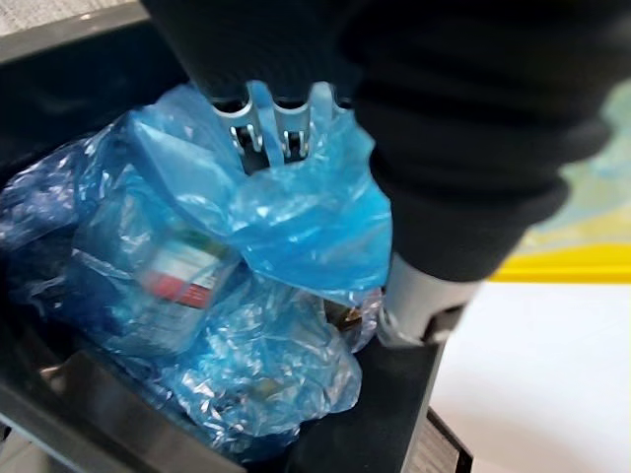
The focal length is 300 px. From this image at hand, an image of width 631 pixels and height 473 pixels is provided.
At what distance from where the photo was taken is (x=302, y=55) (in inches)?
2.39

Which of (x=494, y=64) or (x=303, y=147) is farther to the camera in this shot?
(x=303, y=147)

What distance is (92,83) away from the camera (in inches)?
6.86

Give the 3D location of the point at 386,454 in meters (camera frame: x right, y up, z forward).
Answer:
(0.048, -0.166, 0.235)

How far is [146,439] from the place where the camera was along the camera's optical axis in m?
0.187

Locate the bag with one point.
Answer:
(198, 297)

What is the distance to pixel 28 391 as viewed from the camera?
5.69 inches

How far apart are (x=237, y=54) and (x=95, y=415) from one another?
21.2 cm

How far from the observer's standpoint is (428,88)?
0.156ft

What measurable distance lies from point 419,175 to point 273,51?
0.131 ft

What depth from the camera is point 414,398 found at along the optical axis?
257 mm

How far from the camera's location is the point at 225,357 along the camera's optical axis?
0.245m

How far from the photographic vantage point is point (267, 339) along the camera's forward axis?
253 mm

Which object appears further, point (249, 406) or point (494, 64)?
point (249, 406)

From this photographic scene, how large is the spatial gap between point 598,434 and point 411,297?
710mm

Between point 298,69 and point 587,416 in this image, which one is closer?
point 298,69

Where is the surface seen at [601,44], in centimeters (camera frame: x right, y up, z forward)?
(3.6, 2.6, 3.8)

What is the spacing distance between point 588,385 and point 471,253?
0.573 m
